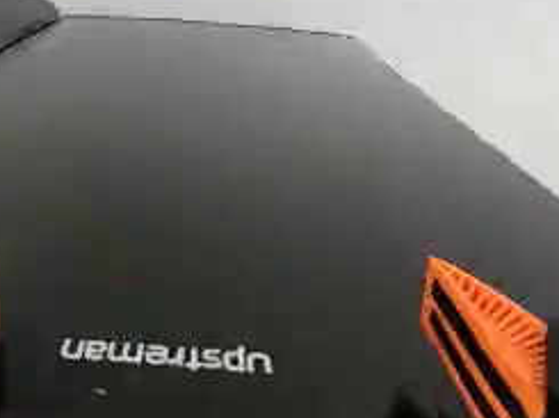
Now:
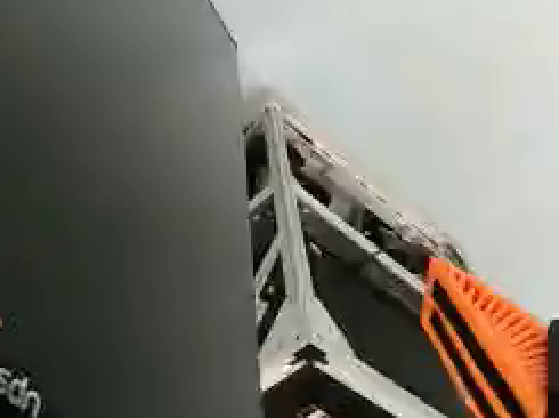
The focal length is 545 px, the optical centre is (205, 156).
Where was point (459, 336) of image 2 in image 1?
on the gripper
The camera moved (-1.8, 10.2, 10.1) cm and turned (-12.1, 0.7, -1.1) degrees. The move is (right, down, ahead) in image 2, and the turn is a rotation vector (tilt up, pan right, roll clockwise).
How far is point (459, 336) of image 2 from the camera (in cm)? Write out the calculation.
Same point in image 1: it moves with the camera, so can't triangulate
Depth by eye ≈ 15.4 cm
